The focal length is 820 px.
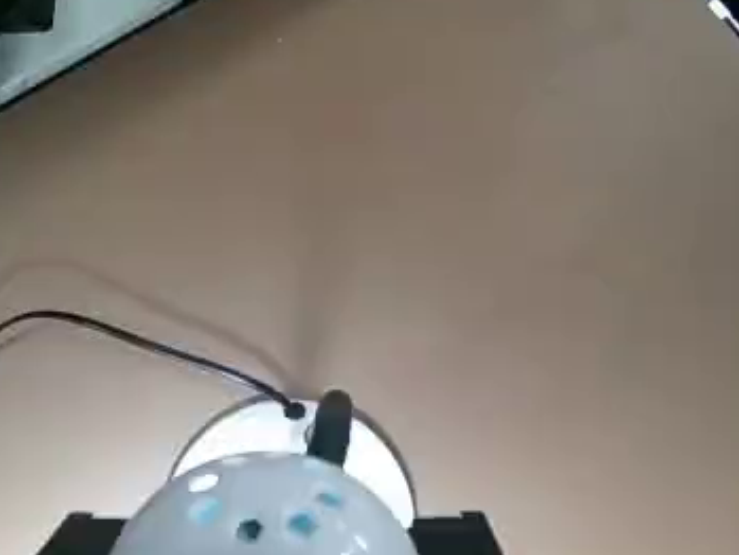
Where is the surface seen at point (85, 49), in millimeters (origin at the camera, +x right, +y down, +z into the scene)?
(-181, -145, 515)

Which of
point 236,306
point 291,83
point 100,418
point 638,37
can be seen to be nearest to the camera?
point 100,418

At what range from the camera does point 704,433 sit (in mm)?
524

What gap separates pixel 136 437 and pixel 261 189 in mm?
167

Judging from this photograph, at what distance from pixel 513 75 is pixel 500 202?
0.094 m

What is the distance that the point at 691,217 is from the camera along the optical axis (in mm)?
563

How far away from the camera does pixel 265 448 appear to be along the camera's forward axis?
0.466 metres

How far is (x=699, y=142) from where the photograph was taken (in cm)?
58.0

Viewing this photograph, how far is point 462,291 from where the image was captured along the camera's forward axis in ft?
1.695

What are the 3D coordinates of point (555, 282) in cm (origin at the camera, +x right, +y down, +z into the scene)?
(11.8, 0.3, 53.0)

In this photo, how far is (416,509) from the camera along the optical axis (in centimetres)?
47.6

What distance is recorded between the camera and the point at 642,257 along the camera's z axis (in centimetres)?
54.8

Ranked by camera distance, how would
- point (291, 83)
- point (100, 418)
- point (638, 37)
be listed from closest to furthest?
1. point (100, 418)
2. point (291, 83)
3. point (638, 37)

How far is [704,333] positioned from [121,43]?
420mm

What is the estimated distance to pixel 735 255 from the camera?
562 mm

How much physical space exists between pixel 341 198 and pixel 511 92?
0.143 meters

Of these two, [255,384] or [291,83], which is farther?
[291,83]

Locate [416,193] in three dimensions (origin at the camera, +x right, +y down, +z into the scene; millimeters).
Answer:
(29, -53, 527)

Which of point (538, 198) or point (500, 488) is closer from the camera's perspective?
point (500, 488)

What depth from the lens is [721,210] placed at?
0.569 meters

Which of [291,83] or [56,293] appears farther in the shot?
[291,83]

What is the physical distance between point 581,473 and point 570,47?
291mm

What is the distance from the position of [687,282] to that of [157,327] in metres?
0.342
